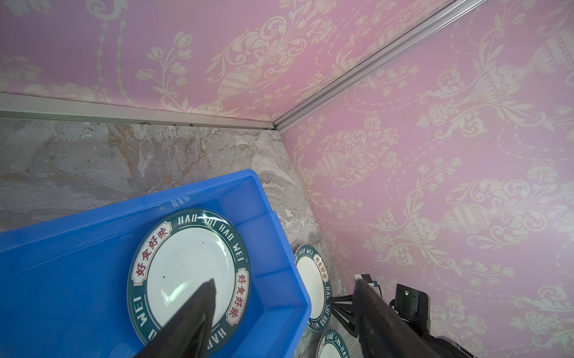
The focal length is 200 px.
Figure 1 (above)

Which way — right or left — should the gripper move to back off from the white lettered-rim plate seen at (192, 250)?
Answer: right
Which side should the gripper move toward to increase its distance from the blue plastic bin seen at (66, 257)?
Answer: right
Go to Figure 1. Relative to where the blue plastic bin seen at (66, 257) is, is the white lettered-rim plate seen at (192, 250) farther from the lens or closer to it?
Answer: farther
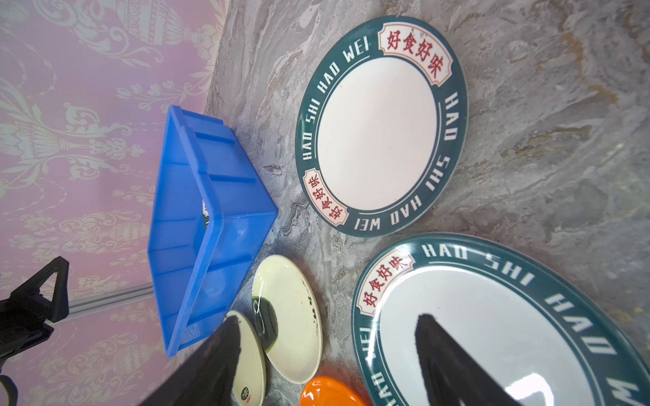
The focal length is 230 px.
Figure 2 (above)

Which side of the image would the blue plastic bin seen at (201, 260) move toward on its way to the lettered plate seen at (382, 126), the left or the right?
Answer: right
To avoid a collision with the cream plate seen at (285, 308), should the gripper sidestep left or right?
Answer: right
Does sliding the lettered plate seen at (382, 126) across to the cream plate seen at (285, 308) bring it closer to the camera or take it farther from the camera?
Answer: farther
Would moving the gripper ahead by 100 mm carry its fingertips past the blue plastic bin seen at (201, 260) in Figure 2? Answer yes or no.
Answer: no
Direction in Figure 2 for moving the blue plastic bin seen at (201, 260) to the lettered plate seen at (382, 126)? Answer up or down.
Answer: up
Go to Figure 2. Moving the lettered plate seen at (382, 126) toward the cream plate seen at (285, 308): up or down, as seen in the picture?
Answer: down
